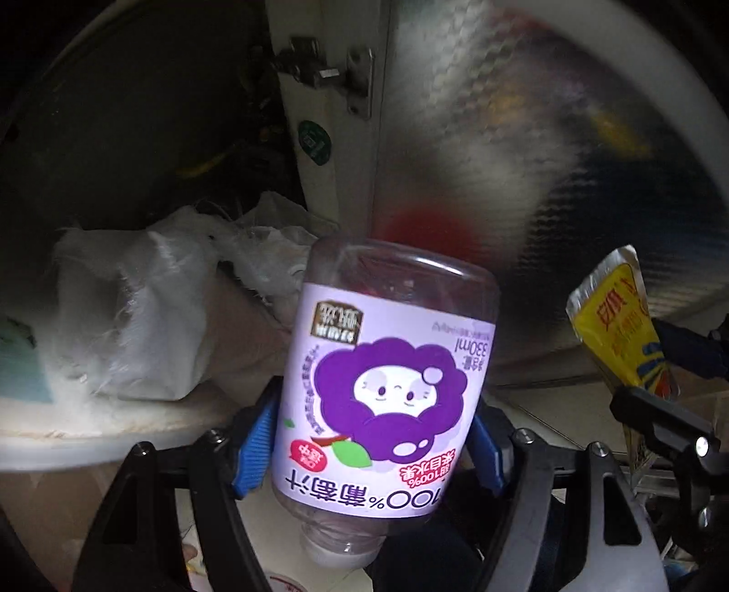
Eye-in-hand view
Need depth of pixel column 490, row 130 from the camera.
139 mm.

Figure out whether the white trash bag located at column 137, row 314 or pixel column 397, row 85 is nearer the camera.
Pixel column 397, row 85.

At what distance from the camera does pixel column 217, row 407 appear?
420 mm.

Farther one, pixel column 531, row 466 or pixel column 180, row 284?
Pixel column 180, row 284.

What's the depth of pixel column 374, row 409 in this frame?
76 mm.

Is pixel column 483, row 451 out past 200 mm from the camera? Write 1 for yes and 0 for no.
0

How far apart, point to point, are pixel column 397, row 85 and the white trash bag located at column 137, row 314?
266 mm.

